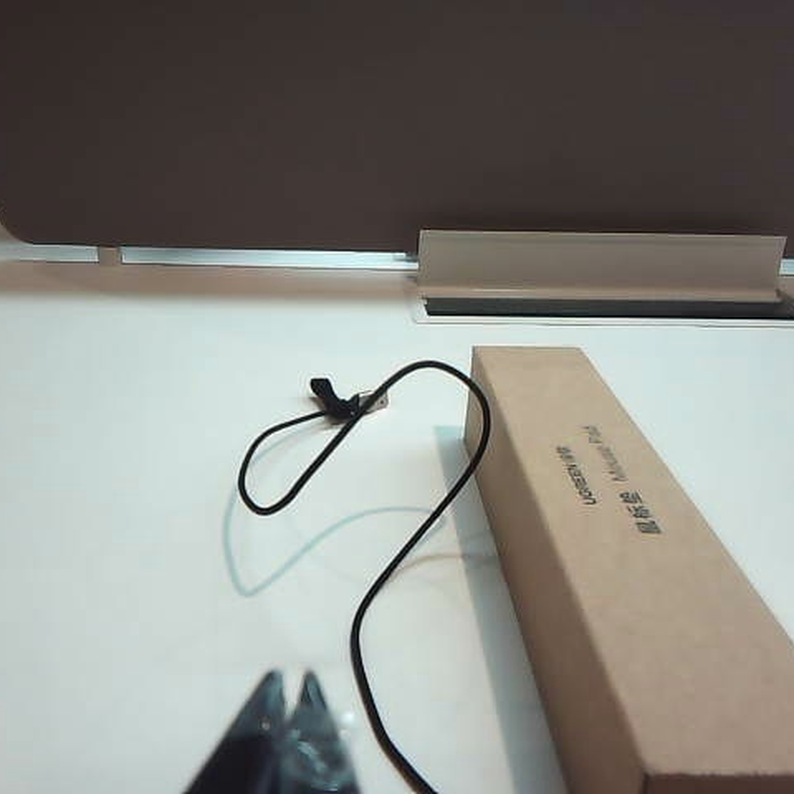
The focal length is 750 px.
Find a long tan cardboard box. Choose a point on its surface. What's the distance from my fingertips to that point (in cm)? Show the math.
Where the fingertips would meet: pixel (291, 700), depth: about 9.5 cm
Long tan cardboard box: pixel (675, 687), depth: about 22.4 cm
Ahead = object depth - fingertip depth = 22.4 - 9.5 = 12.9 cm
Right of the fingertips: about 10.1 cm
Down from the fingertips: about 4.8 cm
Total distance = sqrt(ahead^2 + right^2 + down^2) = sqrt(12.9^2 + 10.1^2 + 4.8^2) = 17.1 cm
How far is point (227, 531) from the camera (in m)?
0.392
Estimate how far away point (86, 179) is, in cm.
75.8
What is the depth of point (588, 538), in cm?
28.7
